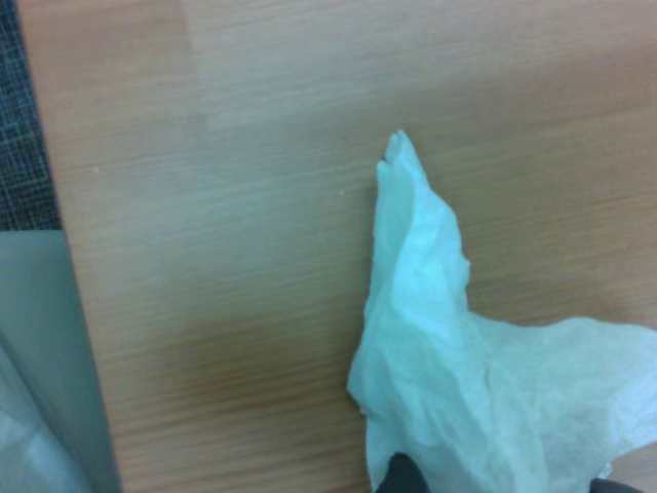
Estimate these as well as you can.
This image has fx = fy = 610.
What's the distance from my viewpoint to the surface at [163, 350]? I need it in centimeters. 16.8 cm from the camera.
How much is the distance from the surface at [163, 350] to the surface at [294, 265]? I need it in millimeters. Straight line: 42 mm.
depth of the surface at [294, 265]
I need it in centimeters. About 16.9 cm.
